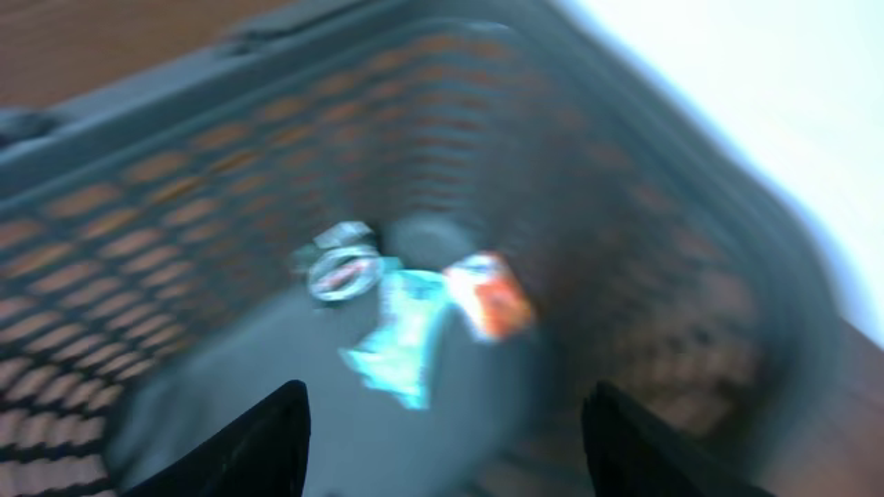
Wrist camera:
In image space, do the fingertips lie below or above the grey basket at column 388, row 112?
below

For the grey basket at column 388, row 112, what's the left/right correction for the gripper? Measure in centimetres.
left: 4 centimetres

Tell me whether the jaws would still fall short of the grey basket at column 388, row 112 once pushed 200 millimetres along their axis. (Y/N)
Y

